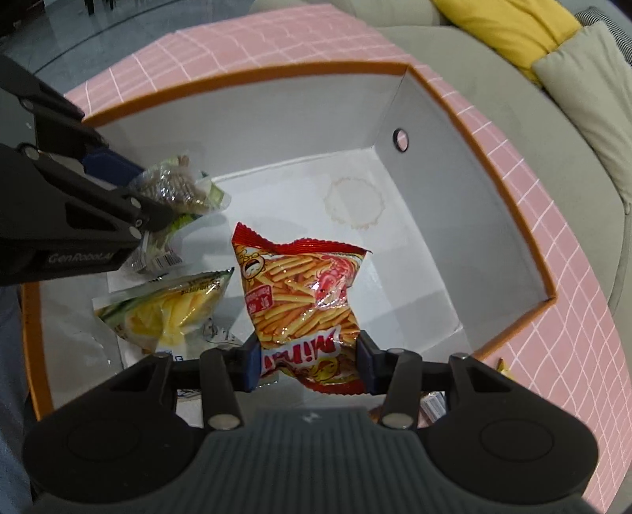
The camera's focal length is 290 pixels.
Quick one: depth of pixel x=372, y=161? Along the camera's viewing axis, pixel x=372, y=161 is 28.8cm out.
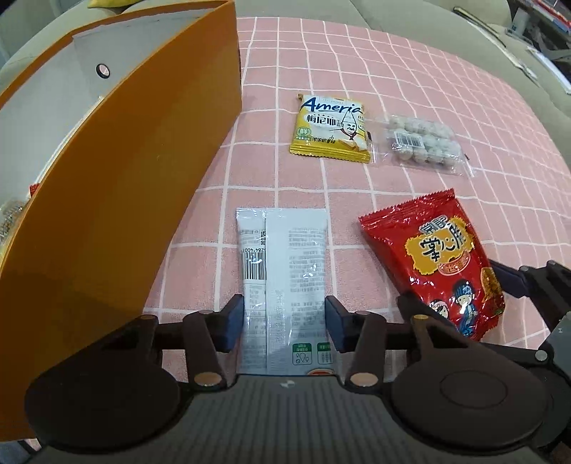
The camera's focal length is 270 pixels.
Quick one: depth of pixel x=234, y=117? Along the camera's viewing axis, pixel x=234, y=117 is 22.3cm out.
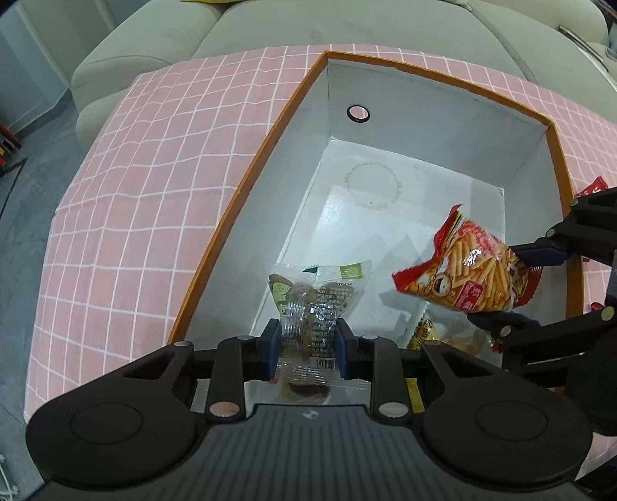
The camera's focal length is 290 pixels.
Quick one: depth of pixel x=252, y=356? Along the camera's viewing axis, pixel x=252, y=356 is 10.3cm out.
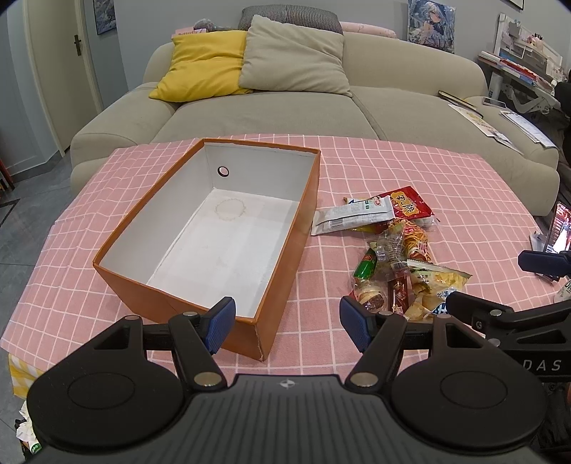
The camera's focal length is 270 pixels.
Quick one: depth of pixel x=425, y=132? Along the camera's viewing axis, pixel x=425, y=132 is 73.0cm out.
